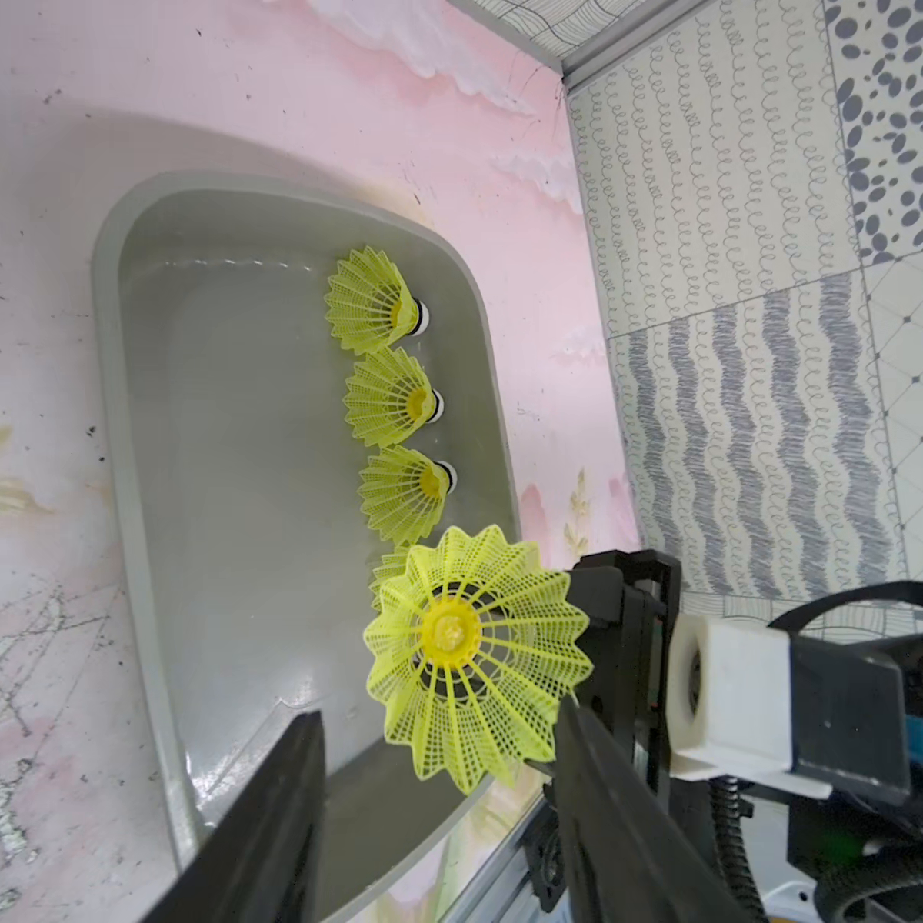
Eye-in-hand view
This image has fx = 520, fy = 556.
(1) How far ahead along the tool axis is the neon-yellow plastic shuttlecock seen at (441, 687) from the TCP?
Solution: It's 0.042m.
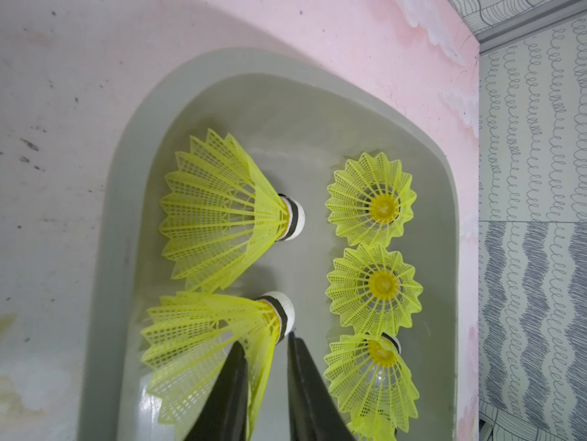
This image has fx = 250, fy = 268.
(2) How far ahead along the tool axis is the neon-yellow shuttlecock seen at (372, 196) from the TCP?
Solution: It's 0.116m.
